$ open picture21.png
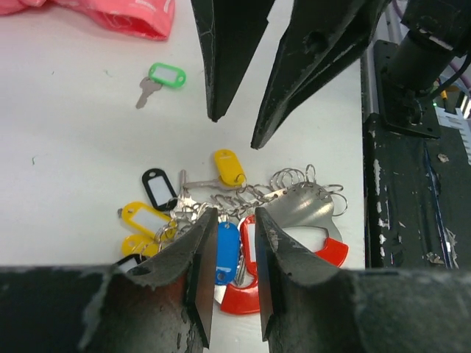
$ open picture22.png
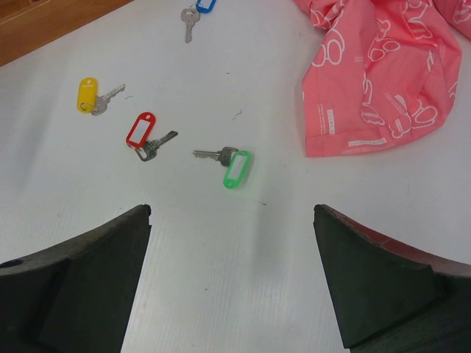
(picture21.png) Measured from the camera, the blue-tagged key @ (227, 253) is 22cm away.
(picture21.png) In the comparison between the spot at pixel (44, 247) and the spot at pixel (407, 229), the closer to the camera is the spot at pixel (44, 247).
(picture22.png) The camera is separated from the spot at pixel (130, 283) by 12cm.
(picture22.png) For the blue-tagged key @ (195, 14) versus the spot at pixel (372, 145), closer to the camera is the spot at pixel (372, 145).
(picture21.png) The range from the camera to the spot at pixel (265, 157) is 29cm.
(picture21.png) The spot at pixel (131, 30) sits 37cm from the camera.
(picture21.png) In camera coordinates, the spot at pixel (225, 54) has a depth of 13cm.
